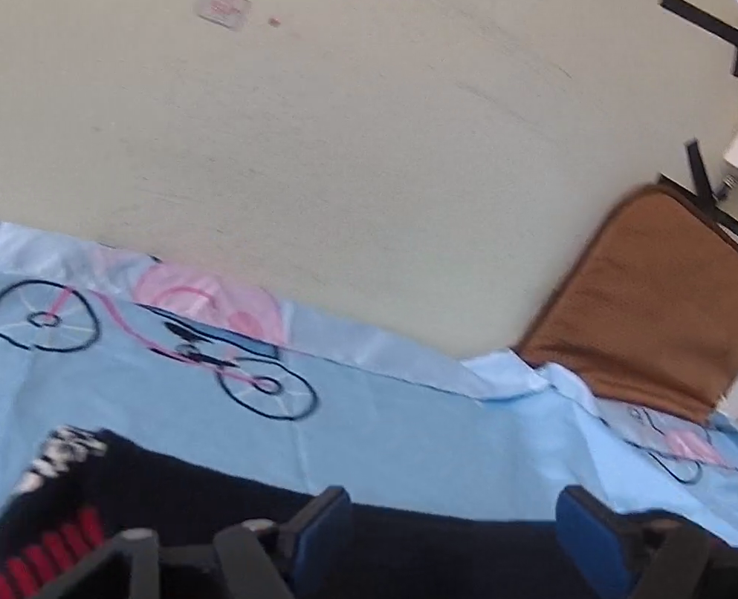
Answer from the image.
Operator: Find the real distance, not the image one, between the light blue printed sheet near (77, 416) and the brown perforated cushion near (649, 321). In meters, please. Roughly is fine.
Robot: 0.51
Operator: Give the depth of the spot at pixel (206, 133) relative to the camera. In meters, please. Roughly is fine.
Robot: 0.37
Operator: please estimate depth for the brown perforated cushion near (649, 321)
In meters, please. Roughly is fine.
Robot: 0.52
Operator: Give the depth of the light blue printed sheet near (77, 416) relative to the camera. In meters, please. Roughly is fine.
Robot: 0.24
